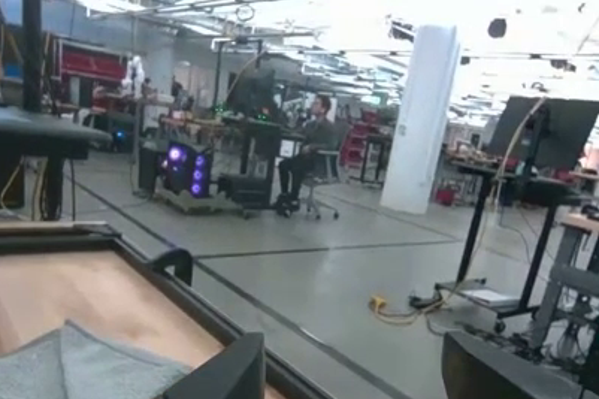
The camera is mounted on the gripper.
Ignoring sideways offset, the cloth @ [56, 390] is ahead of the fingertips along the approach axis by 232 millimeters.
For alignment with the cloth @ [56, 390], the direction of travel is left.
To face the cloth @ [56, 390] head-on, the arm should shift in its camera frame down.
